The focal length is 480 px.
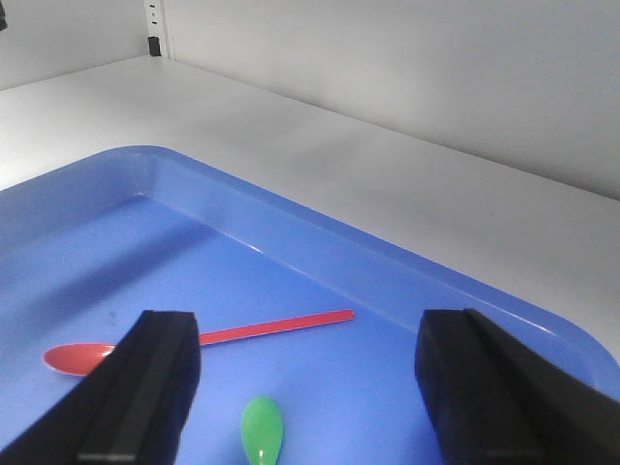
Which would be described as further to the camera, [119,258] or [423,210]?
[423,210]

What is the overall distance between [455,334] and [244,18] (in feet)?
1.651

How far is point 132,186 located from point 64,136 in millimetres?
152

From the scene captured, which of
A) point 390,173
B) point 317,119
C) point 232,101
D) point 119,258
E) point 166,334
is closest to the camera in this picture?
point 166,334

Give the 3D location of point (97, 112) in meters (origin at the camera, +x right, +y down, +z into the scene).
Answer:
(-0.212, -0.106, 0.488)

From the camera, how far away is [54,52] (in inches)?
21.25

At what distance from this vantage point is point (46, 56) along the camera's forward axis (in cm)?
53.5

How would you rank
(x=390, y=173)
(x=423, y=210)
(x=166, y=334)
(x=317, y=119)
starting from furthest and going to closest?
(x=317, y=119), (x=390, y=173), (x=423, y=210), (x=166, y=334)

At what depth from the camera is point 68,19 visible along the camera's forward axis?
0.538m

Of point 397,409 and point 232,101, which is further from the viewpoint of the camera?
point 232,101

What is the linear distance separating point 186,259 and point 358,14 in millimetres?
287

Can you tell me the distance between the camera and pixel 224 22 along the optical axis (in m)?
0.550

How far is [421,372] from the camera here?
0.105m

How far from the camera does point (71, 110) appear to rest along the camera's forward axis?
0.489m

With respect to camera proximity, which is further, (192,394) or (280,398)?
(280,398)

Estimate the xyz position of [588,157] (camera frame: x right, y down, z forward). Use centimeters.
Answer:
(21.9, -4.7, 37.6)

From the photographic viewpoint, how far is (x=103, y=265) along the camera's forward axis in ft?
0.942

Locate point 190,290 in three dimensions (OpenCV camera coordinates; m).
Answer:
(-0.067, 0.041, 0.273)

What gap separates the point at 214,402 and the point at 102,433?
152mm

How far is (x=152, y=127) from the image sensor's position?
46.5 cm

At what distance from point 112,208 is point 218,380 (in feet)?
0.520

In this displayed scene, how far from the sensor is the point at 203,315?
0.257 meters

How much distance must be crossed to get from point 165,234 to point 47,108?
26.9cm
